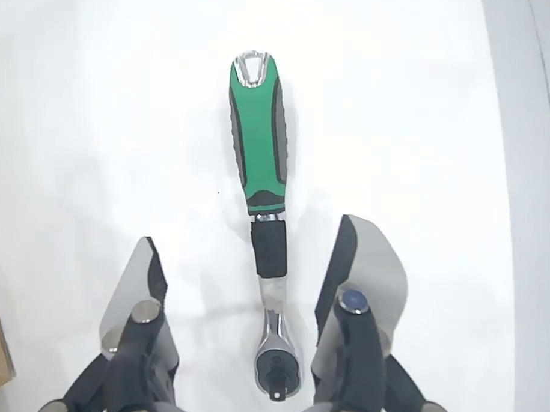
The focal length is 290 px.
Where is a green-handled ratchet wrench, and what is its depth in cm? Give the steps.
Pixel: (258, 129)
Edge pixels: (251, 51), (283, 400)
Size in pixels = √((283 − 251)² + (400 − 51)²) = 350 px
True size ≈ 19.0 cm
Distance from the camera = focal length × true size / size in pixels = 290 × 19.0 / 350 = 15.7 cm
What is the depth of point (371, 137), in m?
0.163
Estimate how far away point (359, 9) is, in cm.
15.2
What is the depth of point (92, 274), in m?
0.213
